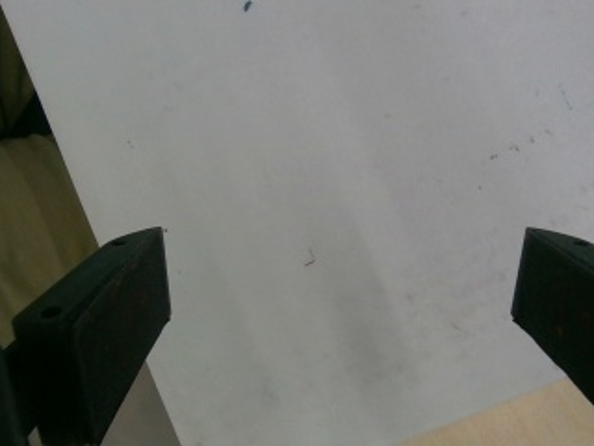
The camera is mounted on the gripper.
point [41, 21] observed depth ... 0.217 metres
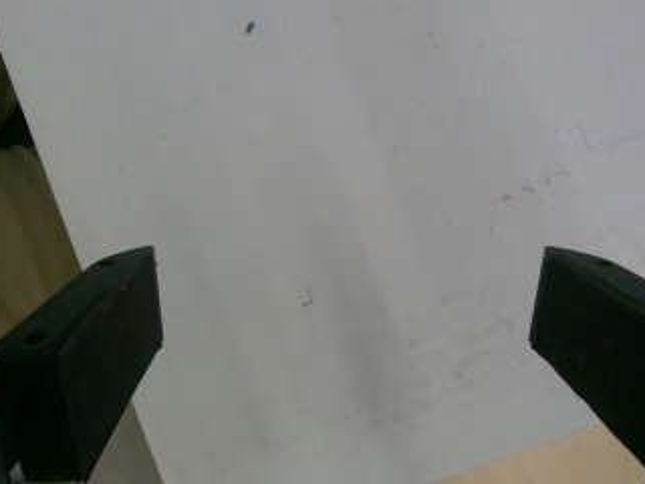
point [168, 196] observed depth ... 0.214 metres
